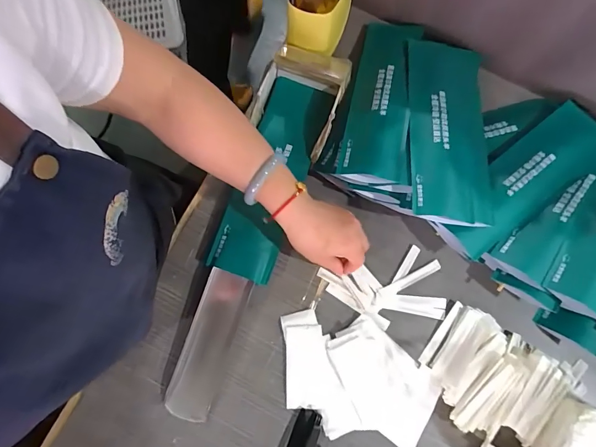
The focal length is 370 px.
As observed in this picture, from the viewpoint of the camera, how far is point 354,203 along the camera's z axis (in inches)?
19.95

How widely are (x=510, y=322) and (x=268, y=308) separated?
314 millimetres

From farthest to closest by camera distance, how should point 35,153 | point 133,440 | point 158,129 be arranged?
1. point 133,440
2. point 158,129
3. point 35,153

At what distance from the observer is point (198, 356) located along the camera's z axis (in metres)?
0.457

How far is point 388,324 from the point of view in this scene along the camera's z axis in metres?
0.470

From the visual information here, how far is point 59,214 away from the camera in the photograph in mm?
247

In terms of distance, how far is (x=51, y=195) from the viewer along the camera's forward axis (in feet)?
0.784

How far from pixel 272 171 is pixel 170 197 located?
18.5 centimetres

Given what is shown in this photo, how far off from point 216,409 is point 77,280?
0.846 feet

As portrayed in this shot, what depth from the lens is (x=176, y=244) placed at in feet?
1.583

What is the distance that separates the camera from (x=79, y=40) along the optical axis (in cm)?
25.0

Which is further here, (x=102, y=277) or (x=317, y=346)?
(x=317, y=346)

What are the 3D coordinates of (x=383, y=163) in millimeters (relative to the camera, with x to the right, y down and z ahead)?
(101, -71, 433)

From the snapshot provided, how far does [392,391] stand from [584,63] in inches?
19.52

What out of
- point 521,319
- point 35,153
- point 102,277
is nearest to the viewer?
point 35,153

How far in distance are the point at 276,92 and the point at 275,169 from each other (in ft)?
0.561

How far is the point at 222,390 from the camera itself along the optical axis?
447mm

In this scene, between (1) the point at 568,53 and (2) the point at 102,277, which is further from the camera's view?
(1) the point at 568,53

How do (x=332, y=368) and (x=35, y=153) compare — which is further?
(x=332, y=368)

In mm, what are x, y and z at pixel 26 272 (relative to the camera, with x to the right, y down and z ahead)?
(-174, 31, 235)

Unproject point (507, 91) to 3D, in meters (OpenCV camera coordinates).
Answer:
(0.358, -0.225, 0.627)

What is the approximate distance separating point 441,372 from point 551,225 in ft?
0.758

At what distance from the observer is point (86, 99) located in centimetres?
28.5
